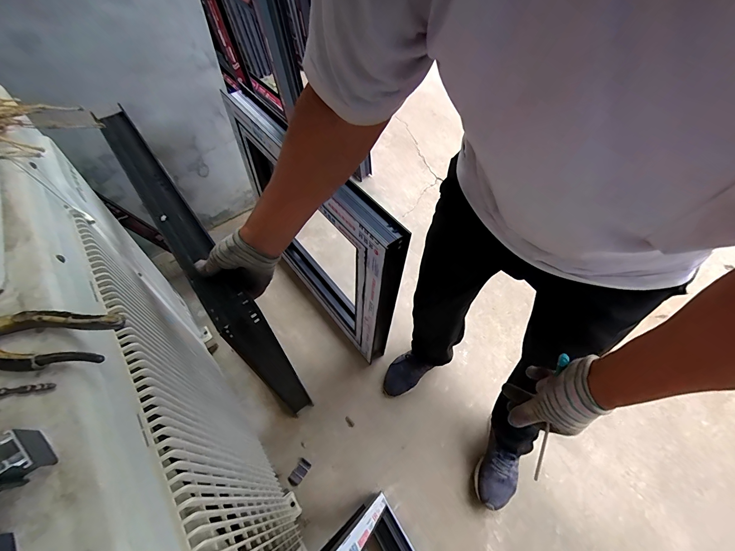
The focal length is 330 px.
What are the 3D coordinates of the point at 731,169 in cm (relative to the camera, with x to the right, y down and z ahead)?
(20.2, -5.9, 18.1)

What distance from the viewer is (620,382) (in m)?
0.372

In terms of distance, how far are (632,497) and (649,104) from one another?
1.256m

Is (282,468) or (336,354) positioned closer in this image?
(282,468)

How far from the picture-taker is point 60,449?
25.4 cm

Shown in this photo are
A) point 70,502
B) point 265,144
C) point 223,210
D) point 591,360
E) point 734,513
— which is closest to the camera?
point 70,502

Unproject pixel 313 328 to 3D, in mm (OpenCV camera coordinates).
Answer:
(-209, 204, 1259)

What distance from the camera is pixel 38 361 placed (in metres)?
0.277

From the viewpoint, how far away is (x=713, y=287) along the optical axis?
304 mm

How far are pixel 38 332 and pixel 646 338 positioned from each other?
0.618 meters

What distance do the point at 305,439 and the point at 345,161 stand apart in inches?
35.81

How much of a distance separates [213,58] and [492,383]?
1.422 m

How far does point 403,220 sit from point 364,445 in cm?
97.2

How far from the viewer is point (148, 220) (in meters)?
1.267

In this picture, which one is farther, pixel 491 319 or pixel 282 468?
pixel 491 319

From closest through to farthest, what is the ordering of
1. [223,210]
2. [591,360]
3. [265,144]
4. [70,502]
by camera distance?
[70,502] < [591,360] < [265,144] < [223,210]

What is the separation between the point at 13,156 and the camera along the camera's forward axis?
44.4cm

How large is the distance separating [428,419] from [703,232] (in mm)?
989

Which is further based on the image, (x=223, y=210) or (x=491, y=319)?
(x=223, y=210)

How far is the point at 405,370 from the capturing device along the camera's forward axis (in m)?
1.092

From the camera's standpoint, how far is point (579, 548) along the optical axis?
0.893 meters

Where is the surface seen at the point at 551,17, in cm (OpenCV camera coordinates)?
(10.0, -14.1, 17.8)

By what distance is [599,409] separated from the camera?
0.393 metres
